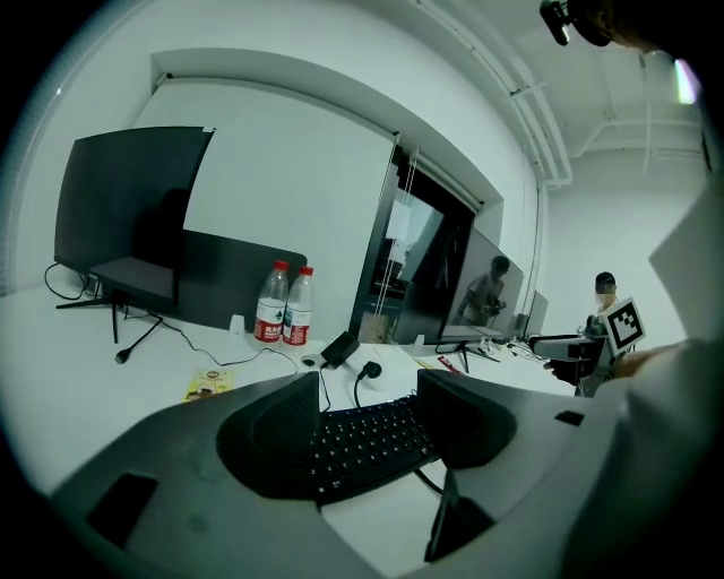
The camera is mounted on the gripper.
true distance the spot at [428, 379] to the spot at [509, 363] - 36 inches
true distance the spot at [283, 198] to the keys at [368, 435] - 28 inches
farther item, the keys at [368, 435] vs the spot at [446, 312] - the spot at [446, 312]
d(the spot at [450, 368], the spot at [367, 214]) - 27 inches
